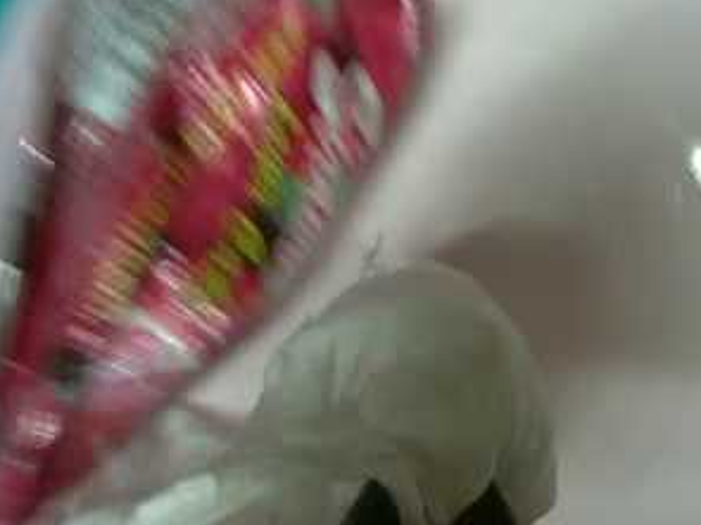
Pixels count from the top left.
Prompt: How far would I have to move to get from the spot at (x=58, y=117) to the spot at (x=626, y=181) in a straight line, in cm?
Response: About 9.7 cm.

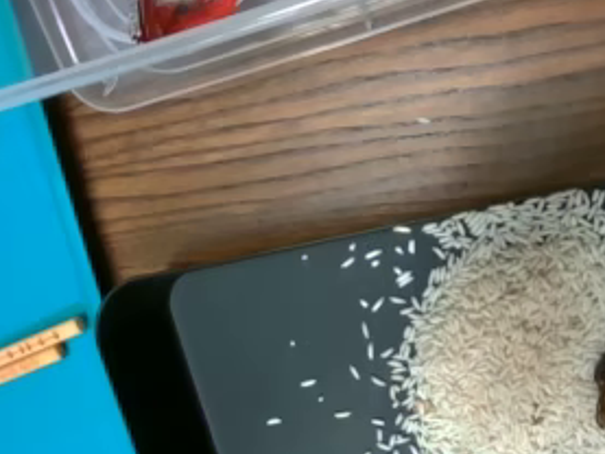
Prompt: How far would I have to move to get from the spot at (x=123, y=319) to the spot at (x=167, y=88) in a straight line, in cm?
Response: About 9.1 cm.

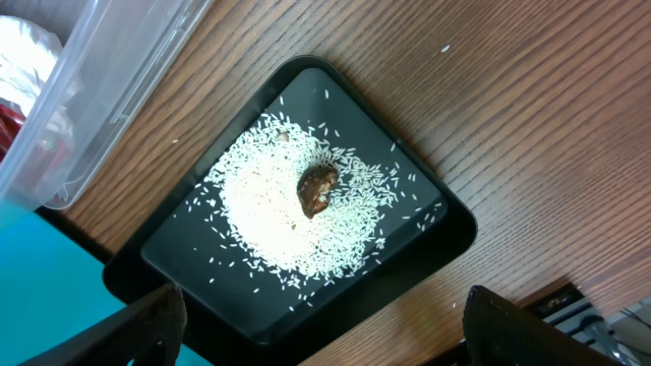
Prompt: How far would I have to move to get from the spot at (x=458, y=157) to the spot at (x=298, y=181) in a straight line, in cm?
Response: About 13.0 cm.

